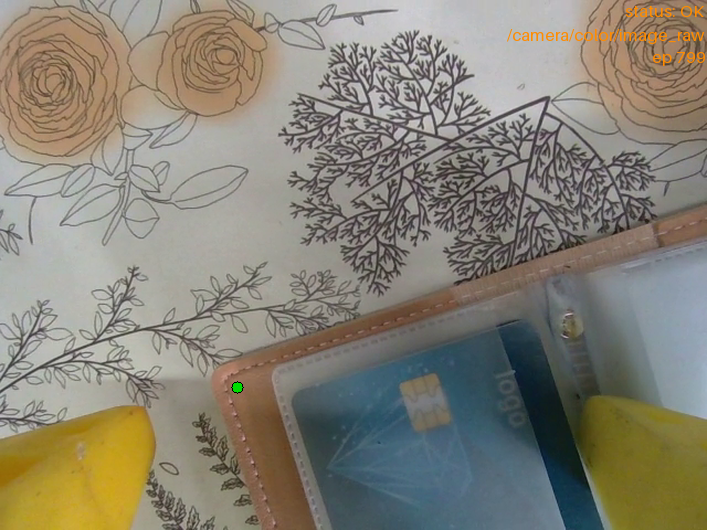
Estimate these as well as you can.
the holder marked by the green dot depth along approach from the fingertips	0.9cm.
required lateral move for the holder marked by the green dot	Left.
